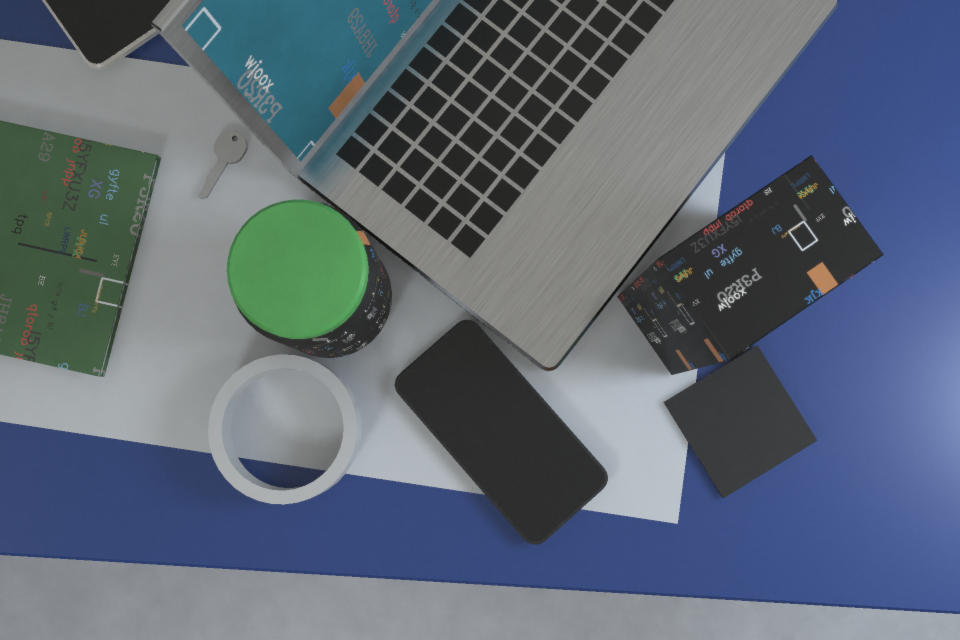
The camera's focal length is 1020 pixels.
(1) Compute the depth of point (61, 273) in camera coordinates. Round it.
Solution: 66 cm
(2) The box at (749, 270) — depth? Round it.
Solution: 51 cm
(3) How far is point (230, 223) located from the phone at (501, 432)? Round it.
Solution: 22 cm
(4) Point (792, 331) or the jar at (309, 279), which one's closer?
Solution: the jar at (309, 279)
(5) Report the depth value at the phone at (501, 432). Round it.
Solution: 65 cm
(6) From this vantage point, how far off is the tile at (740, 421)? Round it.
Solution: 65 cm
